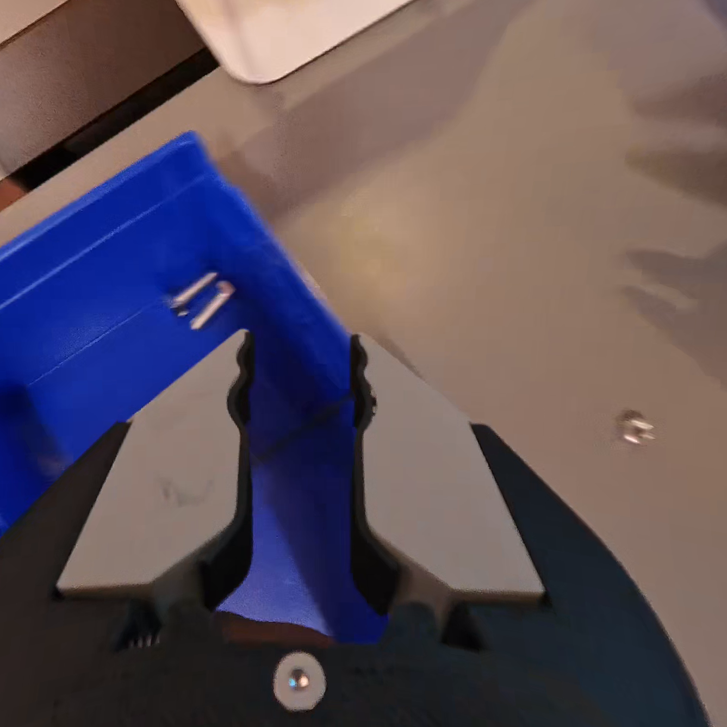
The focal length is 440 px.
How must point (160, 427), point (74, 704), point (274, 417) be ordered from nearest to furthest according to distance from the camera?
point (74, 704) → point (160, 427) → point (274, 417)

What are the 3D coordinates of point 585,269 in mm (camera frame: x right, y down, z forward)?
(146, -64, 324)

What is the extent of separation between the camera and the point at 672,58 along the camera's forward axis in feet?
1.17

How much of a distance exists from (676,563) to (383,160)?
1.063 feet

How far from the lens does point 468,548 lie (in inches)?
2.79

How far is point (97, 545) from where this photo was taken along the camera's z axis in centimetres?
6.3

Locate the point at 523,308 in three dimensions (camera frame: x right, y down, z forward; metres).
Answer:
(0.104, -0.037, 0.315)

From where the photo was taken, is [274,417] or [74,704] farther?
[274,417]

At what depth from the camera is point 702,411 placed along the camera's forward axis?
31.7 cm

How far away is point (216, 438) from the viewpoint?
0.09 metres

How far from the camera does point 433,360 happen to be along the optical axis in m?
0.30

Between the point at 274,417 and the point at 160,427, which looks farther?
the point at 274,417

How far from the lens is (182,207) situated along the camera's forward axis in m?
0.23

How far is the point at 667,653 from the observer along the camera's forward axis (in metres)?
0.06

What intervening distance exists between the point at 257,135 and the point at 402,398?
0.937 ft

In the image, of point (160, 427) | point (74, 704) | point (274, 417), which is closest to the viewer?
point (74, 704)

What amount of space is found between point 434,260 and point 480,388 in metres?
0.09

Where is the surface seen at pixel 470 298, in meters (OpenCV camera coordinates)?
(0.069, -0.044, 0.312)

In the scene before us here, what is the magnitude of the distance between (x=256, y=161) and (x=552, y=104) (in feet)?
0.71

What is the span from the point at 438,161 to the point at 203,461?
0.999 feet

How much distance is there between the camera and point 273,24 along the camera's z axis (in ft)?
1.06

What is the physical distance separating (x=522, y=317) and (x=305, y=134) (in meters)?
0.20
